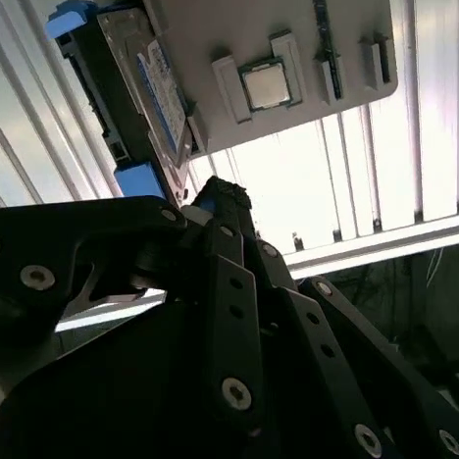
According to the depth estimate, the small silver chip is 307 mm from the camera.
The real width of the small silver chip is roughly 32 mm.
